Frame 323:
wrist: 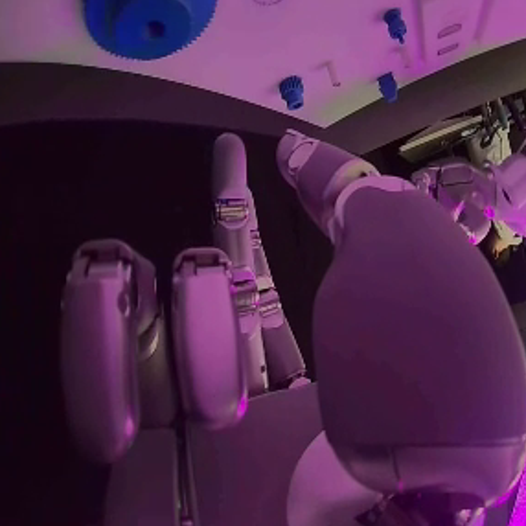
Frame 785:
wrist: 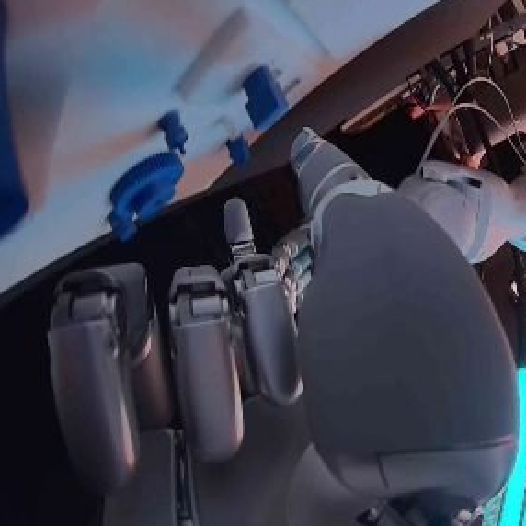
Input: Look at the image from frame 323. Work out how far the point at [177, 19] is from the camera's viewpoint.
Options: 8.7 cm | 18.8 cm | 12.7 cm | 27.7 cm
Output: 8.7 cm
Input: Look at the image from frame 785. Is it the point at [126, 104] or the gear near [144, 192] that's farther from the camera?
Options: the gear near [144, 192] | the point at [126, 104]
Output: the gear near [144, 192]
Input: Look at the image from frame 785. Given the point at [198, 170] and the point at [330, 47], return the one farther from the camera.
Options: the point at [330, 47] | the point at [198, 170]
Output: the point at [198, 170]
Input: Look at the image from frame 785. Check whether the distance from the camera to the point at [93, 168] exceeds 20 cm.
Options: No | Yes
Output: No
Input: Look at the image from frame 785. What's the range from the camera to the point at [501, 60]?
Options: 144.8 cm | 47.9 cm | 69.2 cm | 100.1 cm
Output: 69.2 cm
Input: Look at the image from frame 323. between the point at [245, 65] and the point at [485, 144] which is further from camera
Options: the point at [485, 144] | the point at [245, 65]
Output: the point at [485, 144]
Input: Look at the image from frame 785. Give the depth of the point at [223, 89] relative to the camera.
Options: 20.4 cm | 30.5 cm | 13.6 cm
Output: 13.6 cm
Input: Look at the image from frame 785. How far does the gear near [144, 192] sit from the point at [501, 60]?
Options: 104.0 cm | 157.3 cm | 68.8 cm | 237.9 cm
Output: 157.3 cm
